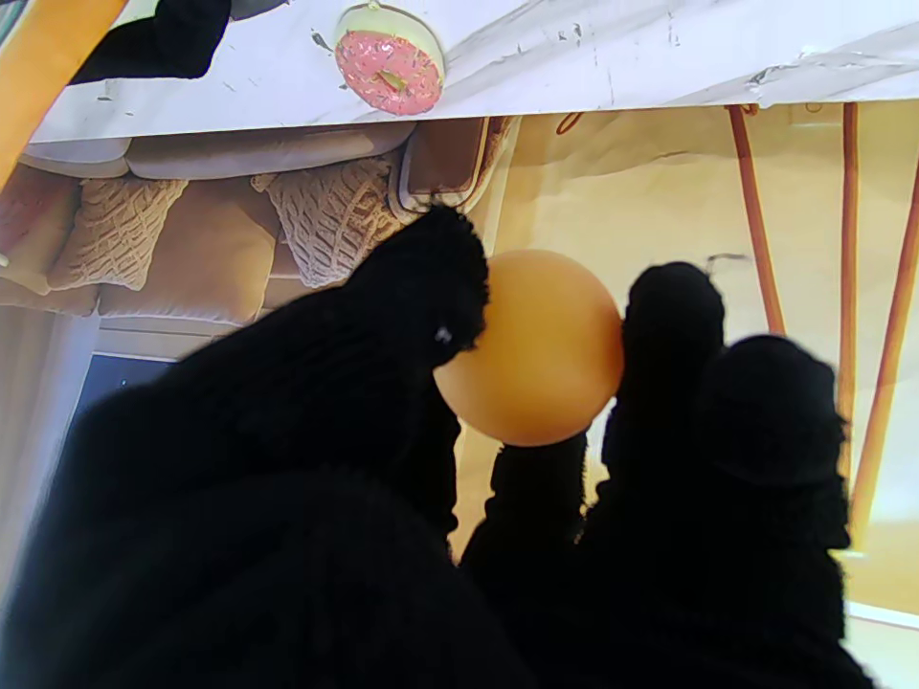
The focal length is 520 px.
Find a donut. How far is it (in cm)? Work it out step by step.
Position in the image: (387, 51)
Edge pixels: (337, 43), (442, 78)
Span in pixels = sqrt((442 - 337)^2 + (78 - 43)^2) = 111 px
Actual span: about 8.0 cm
Depth = focal length * actual span / span in pixels = 520 * 8.0 / 111 = 37.5 cm
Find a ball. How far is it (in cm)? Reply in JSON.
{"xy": [527, 386], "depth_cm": 10.7}
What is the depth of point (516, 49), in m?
0.40
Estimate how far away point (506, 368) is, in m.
0.11
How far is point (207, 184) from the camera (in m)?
0.75
